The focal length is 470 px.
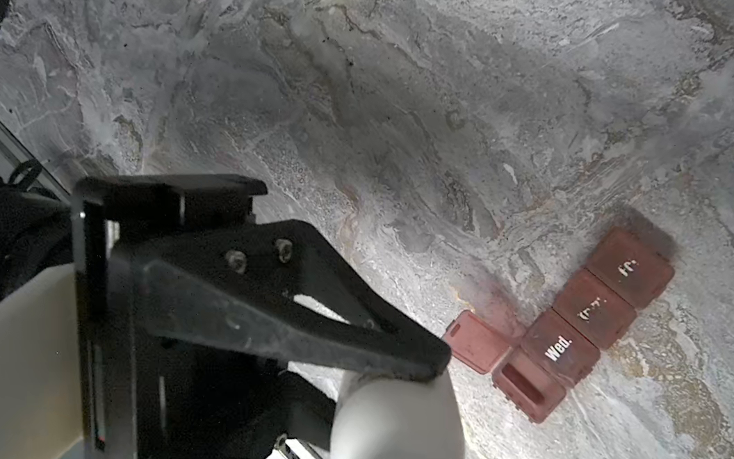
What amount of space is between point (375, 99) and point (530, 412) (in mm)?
223

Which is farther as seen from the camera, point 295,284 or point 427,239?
point 427,239

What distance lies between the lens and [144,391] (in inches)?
5.25

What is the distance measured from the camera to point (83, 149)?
1.554 ft

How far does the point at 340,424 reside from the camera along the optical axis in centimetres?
11.3

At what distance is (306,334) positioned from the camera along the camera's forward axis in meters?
0.118

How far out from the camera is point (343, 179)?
35.1 cm

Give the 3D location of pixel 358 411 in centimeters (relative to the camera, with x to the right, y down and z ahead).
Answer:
(-0.2, 4.1, 11.0)

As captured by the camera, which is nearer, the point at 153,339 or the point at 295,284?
the point at 153,339

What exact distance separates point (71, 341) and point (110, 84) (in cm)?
38.3

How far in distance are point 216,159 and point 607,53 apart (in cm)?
29.7

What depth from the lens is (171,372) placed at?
0.140m

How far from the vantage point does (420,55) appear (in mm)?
330

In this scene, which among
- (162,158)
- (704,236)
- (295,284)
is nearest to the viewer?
(295,284)

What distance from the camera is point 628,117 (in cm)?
27.0

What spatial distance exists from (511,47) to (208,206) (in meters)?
0.230

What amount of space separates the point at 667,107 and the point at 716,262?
87mm

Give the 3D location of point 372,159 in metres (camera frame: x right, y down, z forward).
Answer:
(0.005, -0.045, 0.341)

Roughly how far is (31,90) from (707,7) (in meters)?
0.577

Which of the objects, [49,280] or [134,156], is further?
[134,156]

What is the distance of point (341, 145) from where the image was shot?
353 mm

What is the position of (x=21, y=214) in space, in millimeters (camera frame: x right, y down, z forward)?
(-132, -4, 193)

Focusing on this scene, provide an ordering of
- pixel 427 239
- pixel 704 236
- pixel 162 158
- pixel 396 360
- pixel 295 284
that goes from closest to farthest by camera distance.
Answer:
pixel 396 360
pixel 295 284
pixel 704 236
pixel 427 239
pixel 162 158
